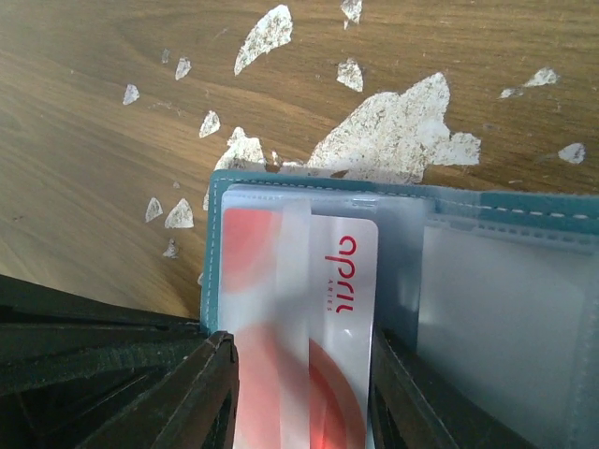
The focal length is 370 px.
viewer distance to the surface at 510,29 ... 0.083 meters.
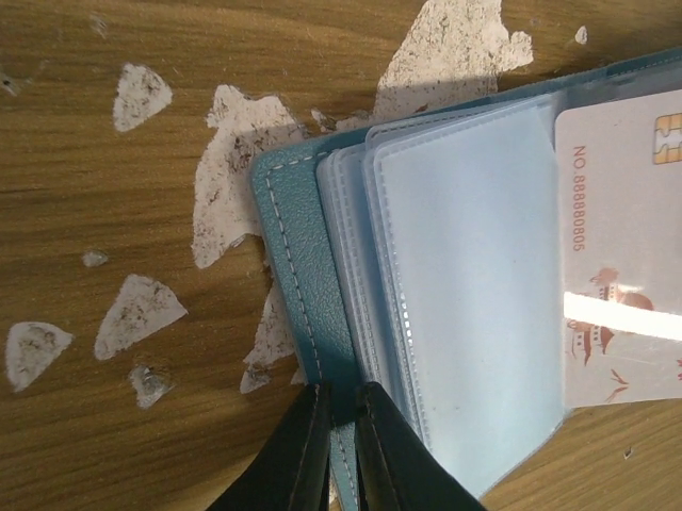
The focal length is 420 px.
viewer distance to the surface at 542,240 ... 0.101 meters.
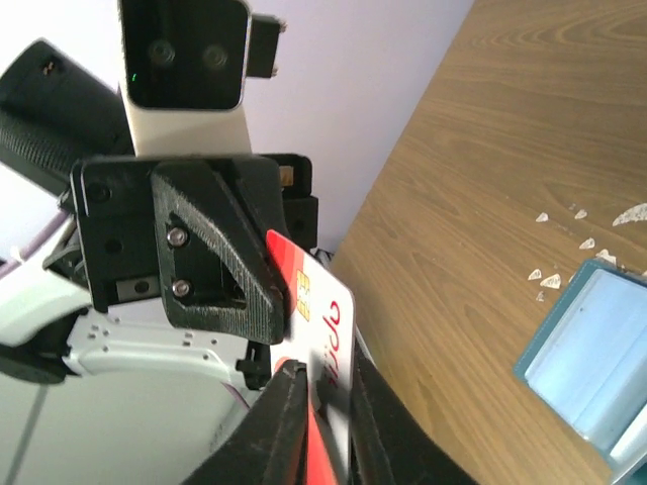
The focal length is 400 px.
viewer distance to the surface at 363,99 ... 0.653 meters.
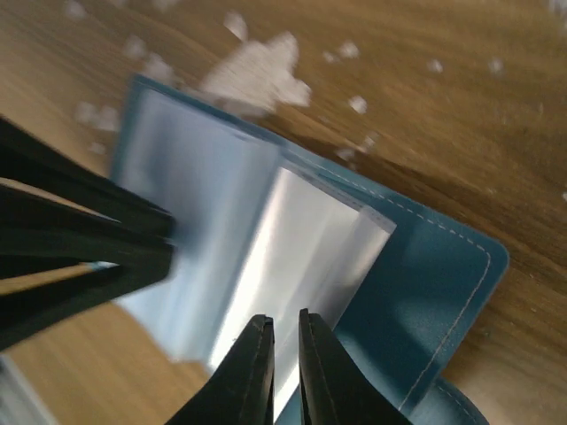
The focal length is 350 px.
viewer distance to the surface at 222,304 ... 0.137 meters.
